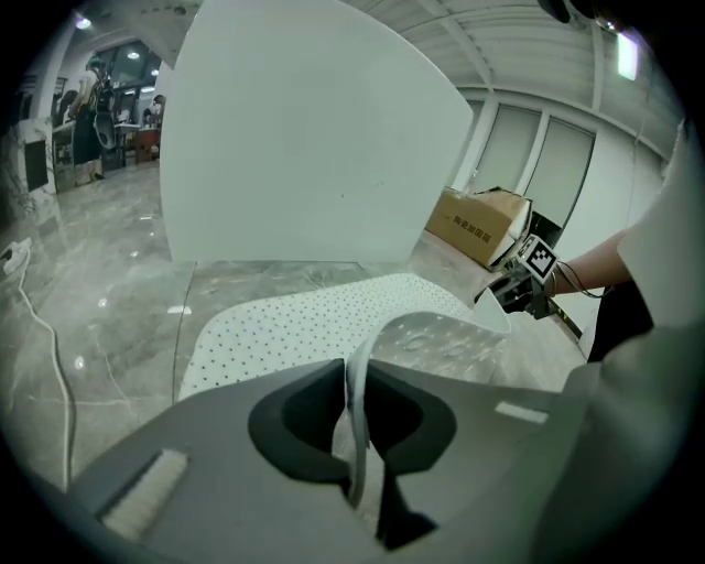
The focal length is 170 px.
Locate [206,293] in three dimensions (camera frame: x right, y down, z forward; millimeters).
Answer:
(-244, 28, 236)

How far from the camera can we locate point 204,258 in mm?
288

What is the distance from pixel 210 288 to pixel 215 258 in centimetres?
8.9

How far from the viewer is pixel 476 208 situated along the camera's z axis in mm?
1104

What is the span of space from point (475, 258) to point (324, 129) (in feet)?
4.91

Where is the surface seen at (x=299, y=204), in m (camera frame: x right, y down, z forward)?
(-0.100, -0.152, 0.320)

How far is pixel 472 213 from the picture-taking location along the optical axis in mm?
1145

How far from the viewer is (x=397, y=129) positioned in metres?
0.29

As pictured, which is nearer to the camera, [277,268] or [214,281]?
[214,281]

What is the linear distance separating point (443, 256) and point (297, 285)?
910 millimetres

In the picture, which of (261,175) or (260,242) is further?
(260,242)

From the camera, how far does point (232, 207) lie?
0.26 m

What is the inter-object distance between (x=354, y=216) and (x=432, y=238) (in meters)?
1.14

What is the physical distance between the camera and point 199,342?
6.29 inches

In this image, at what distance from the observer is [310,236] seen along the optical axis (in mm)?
379

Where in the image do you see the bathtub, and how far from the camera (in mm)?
(307, 132), 237 mm

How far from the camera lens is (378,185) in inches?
14.43

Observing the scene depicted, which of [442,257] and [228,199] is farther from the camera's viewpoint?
[442,257]
